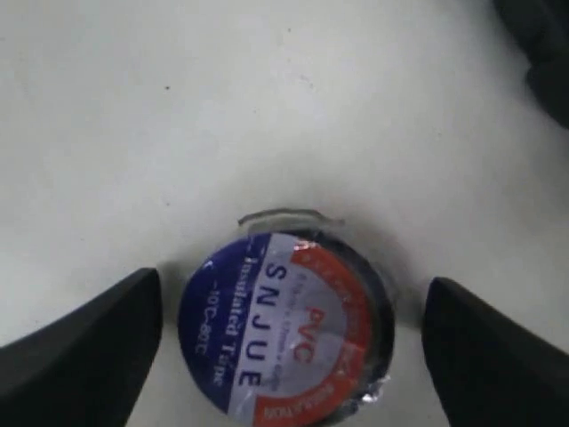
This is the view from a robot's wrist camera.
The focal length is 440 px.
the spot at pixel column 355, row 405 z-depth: 0.105 m
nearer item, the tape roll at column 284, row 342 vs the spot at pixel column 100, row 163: the tape roll at column 284, row 342
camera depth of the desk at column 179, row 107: 0.132 m
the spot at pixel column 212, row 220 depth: 0.131 m
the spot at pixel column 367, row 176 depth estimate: 0.131 m
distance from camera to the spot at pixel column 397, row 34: 0.131 m
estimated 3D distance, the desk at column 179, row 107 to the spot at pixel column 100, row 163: 0.029 m
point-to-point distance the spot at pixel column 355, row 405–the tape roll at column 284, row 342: 0.023 m
